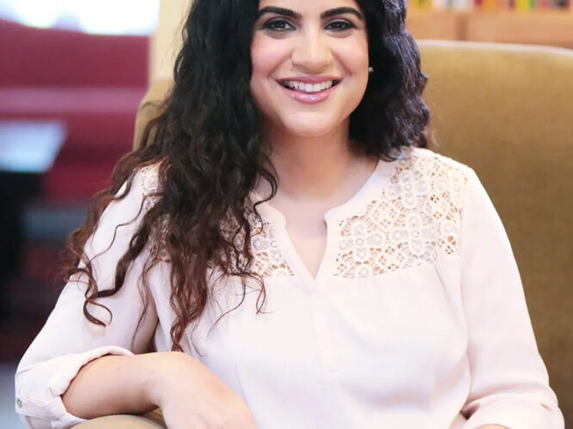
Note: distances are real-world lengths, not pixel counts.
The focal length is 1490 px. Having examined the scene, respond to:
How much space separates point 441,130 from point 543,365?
59 cm

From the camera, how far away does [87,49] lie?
718 centimetres

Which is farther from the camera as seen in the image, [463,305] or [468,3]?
[468,3]

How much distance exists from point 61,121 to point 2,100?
45cm

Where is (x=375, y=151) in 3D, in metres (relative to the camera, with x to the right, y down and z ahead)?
(0.14, -0.10, 2.33)

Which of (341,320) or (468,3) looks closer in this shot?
(341,320)

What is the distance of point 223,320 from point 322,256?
174 mm

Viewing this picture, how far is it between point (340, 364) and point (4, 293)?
3859 mm

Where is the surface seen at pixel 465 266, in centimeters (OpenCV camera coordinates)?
(26, 8, 218)

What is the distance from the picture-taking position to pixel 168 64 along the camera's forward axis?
11.0 feet

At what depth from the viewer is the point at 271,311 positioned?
2.10 metres

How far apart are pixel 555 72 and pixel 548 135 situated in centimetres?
12

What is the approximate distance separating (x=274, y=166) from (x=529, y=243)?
0.55m

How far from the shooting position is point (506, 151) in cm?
258

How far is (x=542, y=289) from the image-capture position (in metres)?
2.58

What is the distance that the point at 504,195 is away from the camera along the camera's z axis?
2.58 m

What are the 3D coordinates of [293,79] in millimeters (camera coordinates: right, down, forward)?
(10, -188, 2081)

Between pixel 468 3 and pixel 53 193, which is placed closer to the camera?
pixel 468 3

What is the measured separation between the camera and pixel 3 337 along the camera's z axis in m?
5.27

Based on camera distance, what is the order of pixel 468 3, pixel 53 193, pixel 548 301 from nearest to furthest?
pixel 548 301, pixel 468 3, pixel 53 193

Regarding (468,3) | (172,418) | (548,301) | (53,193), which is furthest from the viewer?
(53,193)

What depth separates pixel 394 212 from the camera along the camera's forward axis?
2236 mm

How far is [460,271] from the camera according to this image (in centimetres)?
217
